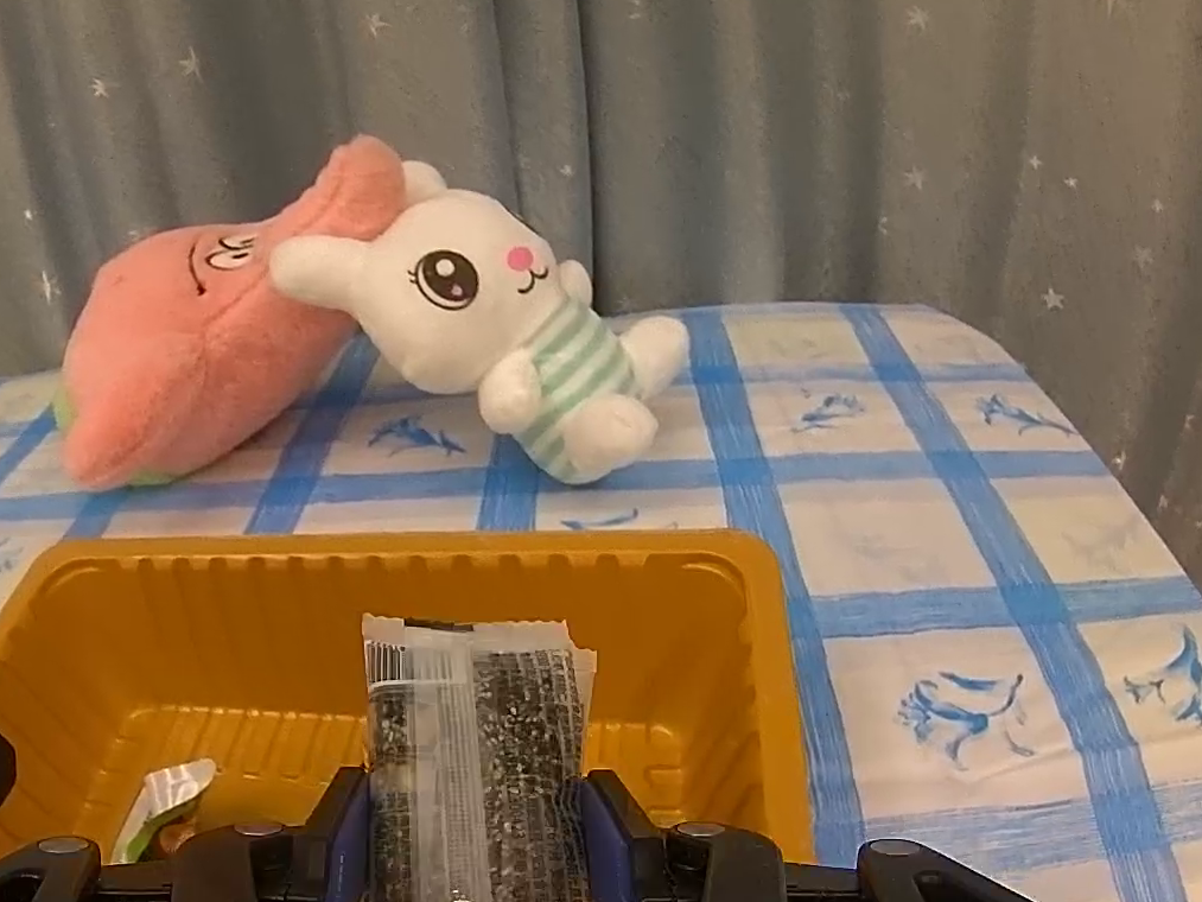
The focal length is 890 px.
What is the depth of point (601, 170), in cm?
58.4
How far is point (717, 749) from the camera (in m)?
0.253
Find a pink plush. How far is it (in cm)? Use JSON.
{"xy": [184, 354], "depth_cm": 41.5}
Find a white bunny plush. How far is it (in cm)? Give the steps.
Position in the image: (462, 294)
Opposite edges: (373, 239), (657, 425)
Span in the image = √((657 − 373)² + (425 − 239)²) = 339 px
Physical span ≈ 15.3 cm
Depth = focal length × physical span / span in the image = 890 × 15.3 / 339 = 40.2 cm
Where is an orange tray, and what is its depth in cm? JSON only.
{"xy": [132, 659], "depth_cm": 33.1}
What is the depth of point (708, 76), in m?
0.506
